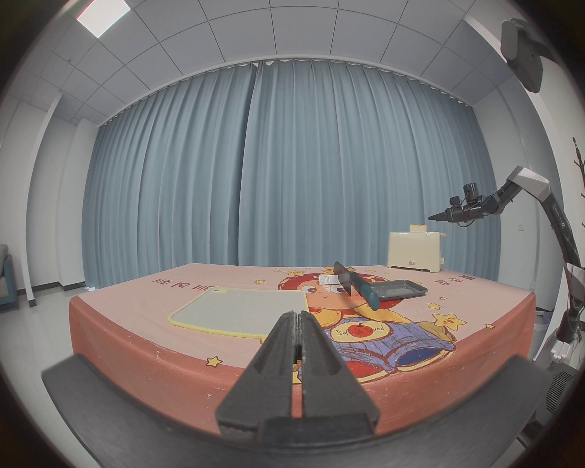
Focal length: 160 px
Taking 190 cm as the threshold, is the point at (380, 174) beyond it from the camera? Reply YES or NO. NO
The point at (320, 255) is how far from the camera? 118.9 cm
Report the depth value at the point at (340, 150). 118.3 cm
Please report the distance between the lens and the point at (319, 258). 119.3 cm
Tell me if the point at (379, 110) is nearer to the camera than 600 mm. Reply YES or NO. NO
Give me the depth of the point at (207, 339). 18.7 cm
